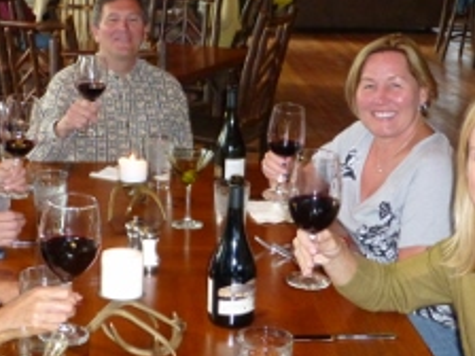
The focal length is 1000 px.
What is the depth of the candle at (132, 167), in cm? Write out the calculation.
Edges: (132, 153), (132, 184)
Real size ≈ 8.1 cm
Size in pixels = 184 - 153 = 31 px
Distance from the camera = focal length · real size / size in pixels = 1000 · 8.1 / 31 = 261.3 cm
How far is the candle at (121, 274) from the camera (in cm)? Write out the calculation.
Edges: (122, 247), (122, 301)
Real size ≈ 9.9 cm
Size in pixels = 301 - 247 = 54 px
Distance from the camera = focal length · real size / size in pixels = 1000 · 9.9 / 54 = 183.3 cm
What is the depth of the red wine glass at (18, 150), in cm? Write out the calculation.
Edges: (19, 95), (14, 198)
Real size ≈ 24.8 cm
Size in pixels = √((19 - 14)² + (198 - 95)²) = 103 px
Distance from the camera = focal length · real size / size in pixels = 1000 · 24.8 / 103 = 240.8 cm
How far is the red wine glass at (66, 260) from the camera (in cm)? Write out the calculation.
Edges: (70, 192), (70, 345)
Real size ≈ 26.2 cm
Size in pixels = 345 - 192 = 153 px
Distance from the camera = focal length · real size / size in pixels = 1000 · 26.2 / 153 = 171.2 cm
